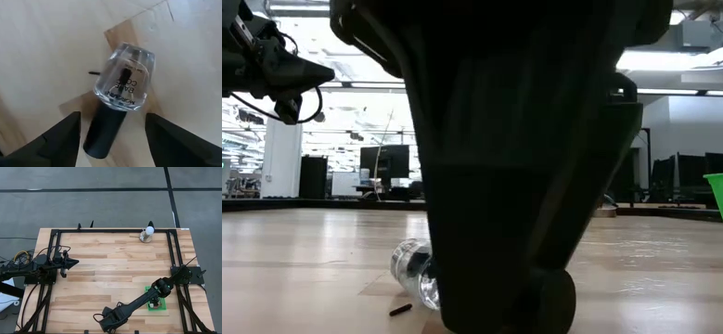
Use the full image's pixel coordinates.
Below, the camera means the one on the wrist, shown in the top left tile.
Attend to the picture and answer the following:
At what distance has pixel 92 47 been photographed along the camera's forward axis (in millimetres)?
96

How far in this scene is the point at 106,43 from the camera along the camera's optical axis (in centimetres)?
9.5

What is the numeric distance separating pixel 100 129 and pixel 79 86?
25 mm

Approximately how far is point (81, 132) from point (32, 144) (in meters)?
0.043

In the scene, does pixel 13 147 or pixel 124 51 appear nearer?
pixel 124 51

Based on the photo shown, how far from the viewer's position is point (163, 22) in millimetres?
92

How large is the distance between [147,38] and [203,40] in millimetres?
26

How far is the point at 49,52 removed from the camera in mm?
98

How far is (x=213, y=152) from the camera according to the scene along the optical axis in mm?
64

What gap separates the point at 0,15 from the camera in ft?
0.307

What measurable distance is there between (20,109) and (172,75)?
0.087 metres

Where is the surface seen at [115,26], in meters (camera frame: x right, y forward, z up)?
(0.002, 0.093, 0.028)

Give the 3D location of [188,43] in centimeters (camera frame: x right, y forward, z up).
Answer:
(3.7, 9.4, 1.9)

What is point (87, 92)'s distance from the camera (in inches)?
4.01

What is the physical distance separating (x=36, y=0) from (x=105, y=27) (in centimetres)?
3.7

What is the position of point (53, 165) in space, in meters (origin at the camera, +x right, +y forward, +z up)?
(-0.019, 0.059, -0.027)

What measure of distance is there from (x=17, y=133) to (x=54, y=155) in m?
0.064

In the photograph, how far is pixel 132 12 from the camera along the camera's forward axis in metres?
0.091

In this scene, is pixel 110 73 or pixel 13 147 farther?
pixel 13 147

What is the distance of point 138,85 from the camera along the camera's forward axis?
0.089 metres
